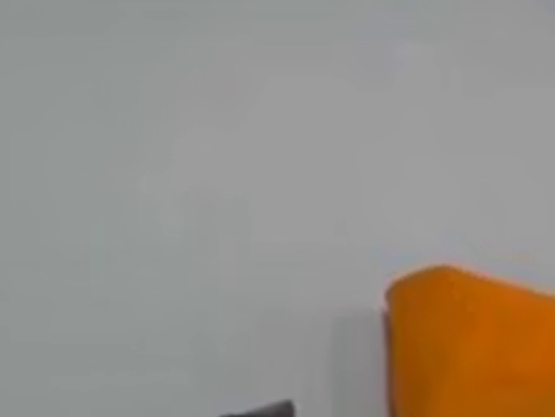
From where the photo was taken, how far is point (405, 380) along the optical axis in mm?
261

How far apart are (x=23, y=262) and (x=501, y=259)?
0.177 metres

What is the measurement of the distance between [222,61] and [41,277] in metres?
0.160

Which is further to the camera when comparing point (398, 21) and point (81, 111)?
point (398, 21)

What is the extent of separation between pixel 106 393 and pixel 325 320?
0.252 feet

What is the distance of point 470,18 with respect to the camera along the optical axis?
49.7cm

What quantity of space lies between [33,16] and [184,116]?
0.302 ft

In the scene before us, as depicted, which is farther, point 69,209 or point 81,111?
point 81,111

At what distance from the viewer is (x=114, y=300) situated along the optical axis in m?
0.276

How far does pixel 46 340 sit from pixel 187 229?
2.67 inches

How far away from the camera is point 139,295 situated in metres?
0.280

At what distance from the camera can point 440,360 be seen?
26.2cm

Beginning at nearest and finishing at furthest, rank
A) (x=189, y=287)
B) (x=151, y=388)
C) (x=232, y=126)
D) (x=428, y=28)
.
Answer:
(x=151, y=388) < (x=189, y=287) < (x=232, y=126) < (x=428, y=28)

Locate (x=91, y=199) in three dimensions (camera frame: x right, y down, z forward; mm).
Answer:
(-65, -3, 311)

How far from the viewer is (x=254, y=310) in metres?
0.284

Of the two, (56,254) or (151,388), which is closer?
(151,388)

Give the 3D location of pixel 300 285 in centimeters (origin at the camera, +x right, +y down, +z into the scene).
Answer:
(0.9, 2.7, 29.8)

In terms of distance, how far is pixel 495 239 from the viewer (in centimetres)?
33.8

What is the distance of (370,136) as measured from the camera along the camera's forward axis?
0.378 metres

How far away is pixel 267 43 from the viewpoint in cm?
42.2

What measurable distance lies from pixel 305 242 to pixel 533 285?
93 mm

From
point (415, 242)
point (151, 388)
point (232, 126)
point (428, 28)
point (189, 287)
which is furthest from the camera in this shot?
point (428, 28)

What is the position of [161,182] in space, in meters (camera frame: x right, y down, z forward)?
(-0.042, -0.010, 0.326)
